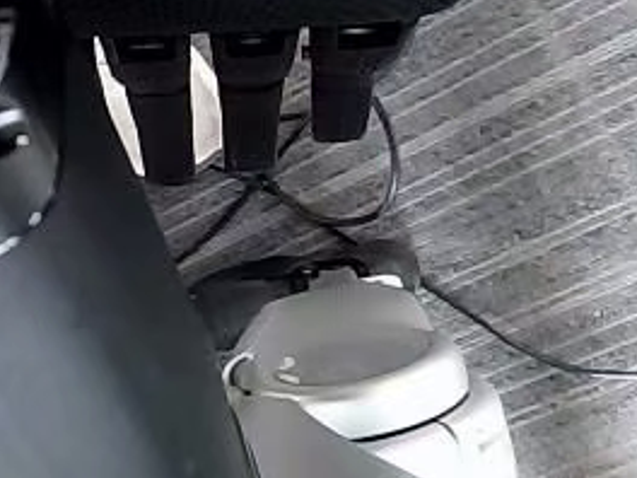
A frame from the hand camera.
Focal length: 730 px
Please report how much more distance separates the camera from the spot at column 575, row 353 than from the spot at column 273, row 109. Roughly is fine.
46 centimetres.
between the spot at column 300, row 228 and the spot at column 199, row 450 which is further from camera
The spot at column 300, row 228.
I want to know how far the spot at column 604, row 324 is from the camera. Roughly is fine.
62 centimetres.
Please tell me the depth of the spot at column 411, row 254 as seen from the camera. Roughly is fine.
61 centimetres.
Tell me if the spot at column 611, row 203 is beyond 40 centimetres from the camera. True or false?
True.
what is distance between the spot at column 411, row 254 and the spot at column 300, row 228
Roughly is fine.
9 centimetres.
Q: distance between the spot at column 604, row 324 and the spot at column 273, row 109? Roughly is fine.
52 centimetres.
